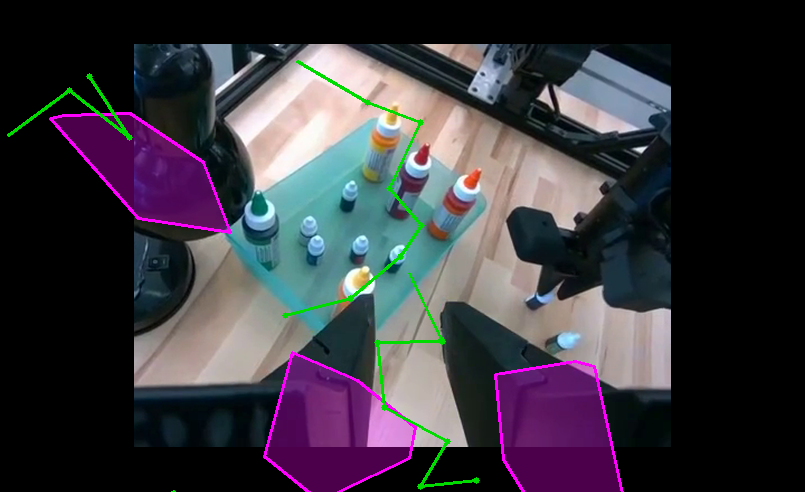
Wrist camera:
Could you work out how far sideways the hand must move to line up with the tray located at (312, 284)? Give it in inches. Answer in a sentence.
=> The side offset from the fingertips to the tray located at (312, 284) works out to 3.4 inches left.
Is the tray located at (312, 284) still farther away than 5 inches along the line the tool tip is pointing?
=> yes
